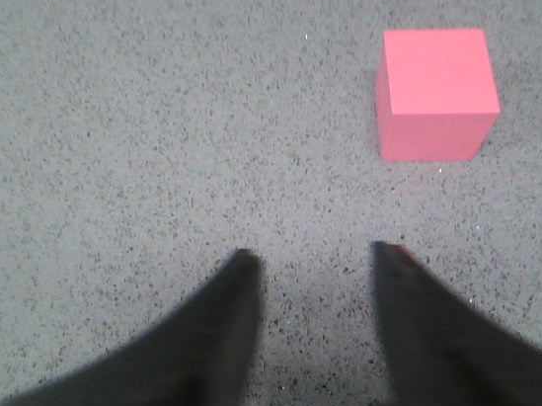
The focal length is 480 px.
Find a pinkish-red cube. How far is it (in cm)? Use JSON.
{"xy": [436, 93], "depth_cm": 27.4}
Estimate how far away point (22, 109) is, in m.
0.348
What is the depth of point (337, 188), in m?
0.316
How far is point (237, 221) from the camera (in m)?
0.307
